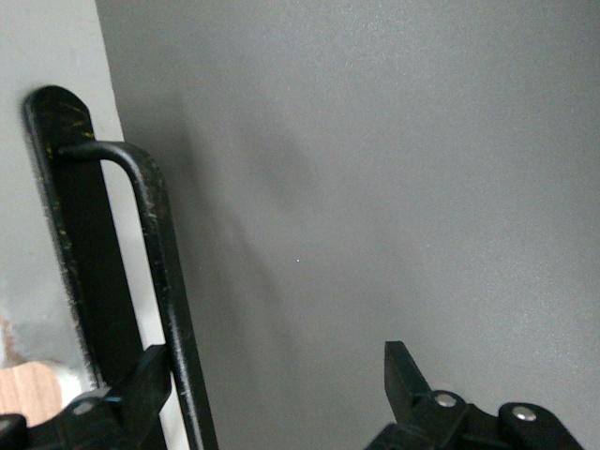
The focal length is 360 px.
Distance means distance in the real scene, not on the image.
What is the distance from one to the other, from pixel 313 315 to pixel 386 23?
0.727 ft

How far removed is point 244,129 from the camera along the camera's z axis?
27.5 cm

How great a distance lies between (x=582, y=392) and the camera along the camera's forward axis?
27.5 cm

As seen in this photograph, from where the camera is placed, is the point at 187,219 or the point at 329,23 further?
the point at 187,219

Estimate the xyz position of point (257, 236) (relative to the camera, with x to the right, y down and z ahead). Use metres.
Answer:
(-0.036, 0.006, 0.291)

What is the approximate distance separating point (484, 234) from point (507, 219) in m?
0.02

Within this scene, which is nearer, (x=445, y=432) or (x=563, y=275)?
(x=445, y=432)

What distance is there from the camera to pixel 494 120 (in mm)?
247

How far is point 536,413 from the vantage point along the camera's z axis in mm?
96

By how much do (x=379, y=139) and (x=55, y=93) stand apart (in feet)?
0.64

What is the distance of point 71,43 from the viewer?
0.475 feet

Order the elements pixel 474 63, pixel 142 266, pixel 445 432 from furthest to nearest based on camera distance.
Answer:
pixel 474 63
pixel 142 266
pixel 445 432

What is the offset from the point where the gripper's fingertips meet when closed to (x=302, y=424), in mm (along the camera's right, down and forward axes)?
(10, 111, 156)

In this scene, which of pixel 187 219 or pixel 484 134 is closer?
pixel 484 134

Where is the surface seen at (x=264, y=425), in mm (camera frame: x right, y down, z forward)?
(-34, 177, 326)

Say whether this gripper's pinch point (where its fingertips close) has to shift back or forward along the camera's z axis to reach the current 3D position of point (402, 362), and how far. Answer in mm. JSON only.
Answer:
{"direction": "back", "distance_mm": 33}

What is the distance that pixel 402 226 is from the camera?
271 millimetres

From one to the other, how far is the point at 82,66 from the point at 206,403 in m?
0.15

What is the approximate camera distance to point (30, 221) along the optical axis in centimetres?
13.2

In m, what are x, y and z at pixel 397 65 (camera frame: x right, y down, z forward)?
(0.065, -0.113, 0.249)

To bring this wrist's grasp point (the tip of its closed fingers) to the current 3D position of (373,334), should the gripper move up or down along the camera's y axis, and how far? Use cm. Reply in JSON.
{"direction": "down", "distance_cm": 2.3}

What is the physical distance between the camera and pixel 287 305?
0.30 m

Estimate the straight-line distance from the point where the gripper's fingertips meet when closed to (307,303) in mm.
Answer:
132

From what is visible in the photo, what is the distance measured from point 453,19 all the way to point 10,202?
0.868 feet

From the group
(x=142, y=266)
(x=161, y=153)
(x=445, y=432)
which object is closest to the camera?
(x=445, y=432)

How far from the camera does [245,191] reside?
0.28 m

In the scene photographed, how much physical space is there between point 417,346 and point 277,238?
0.14 metres
